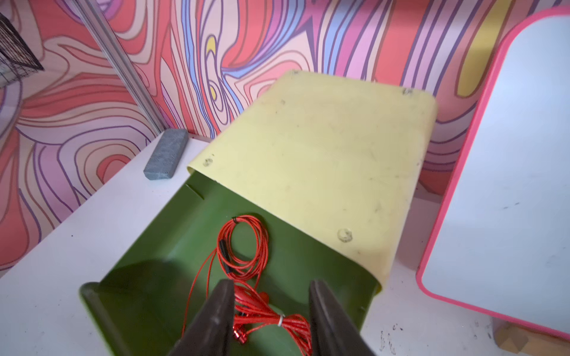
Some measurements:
Horizontally, the pink-rimmed whiteboard at <495, 263> is offset from the gripper to the right.
The camera sees the pink-rimmed whiteboard at <495, 263> at a depth of twenty-one centimetres.
